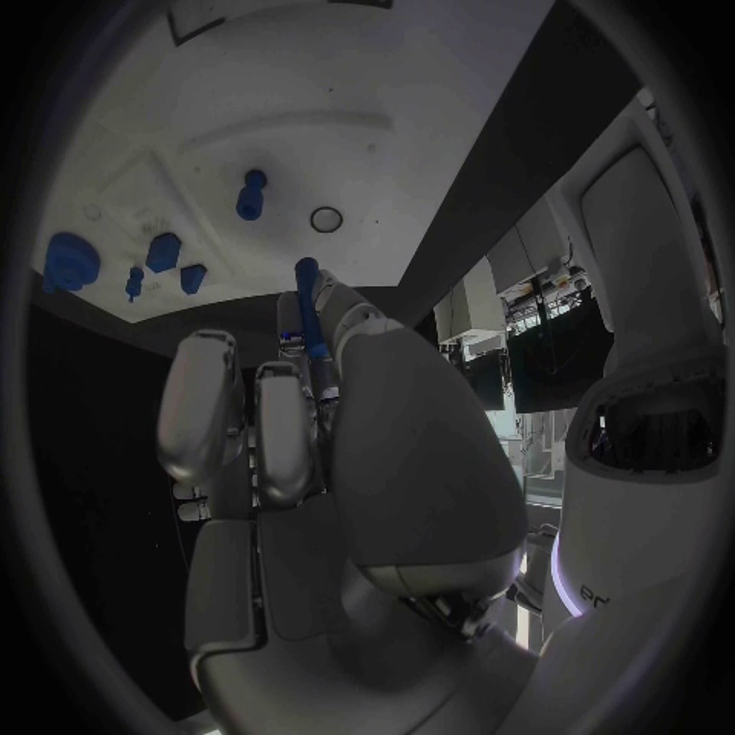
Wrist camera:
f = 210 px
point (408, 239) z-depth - 17 cm
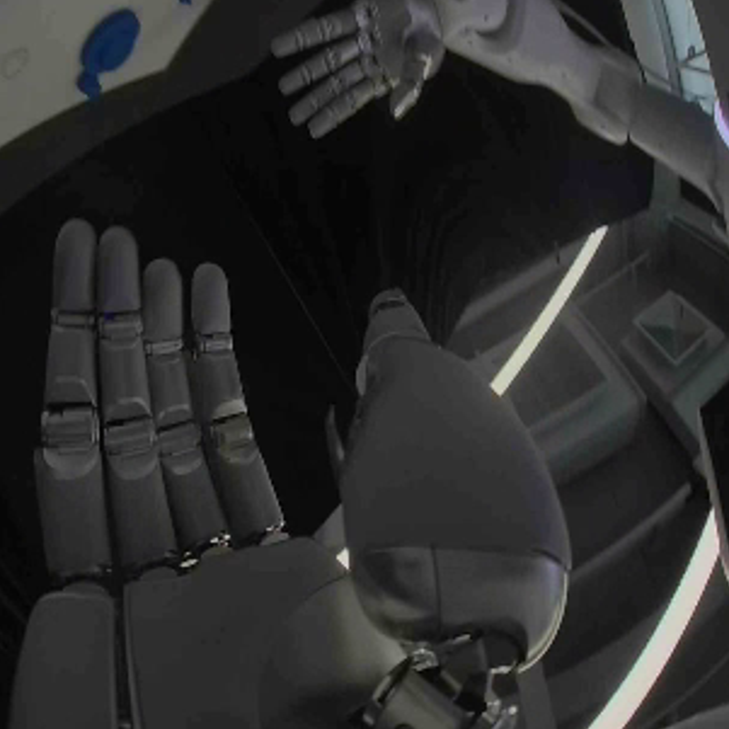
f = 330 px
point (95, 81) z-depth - 20 cm
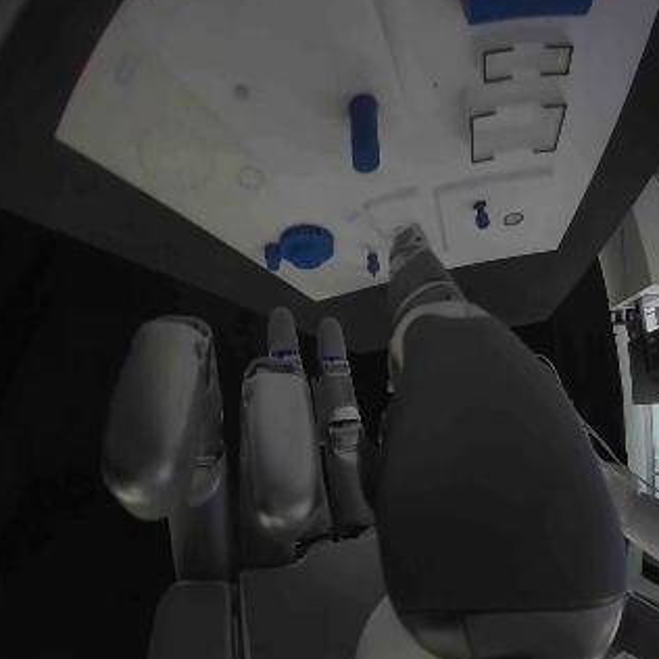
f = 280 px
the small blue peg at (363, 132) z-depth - 15 cm
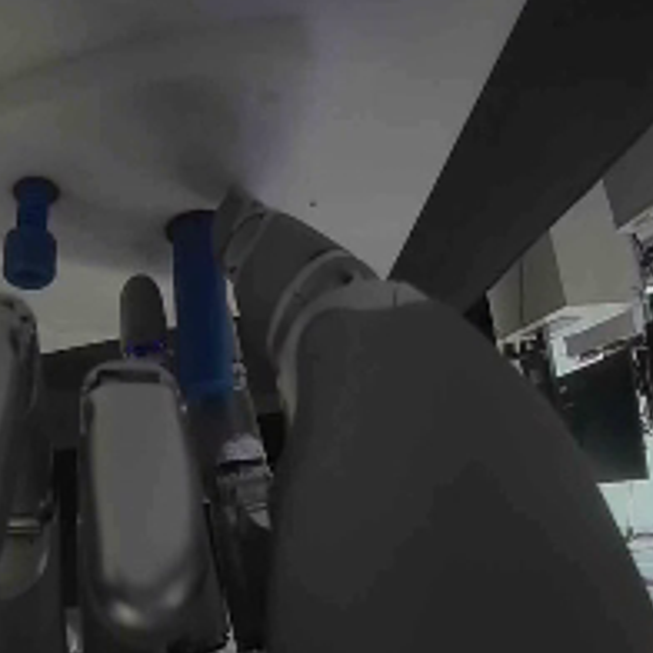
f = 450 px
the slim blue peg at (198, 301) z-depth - 13 cm
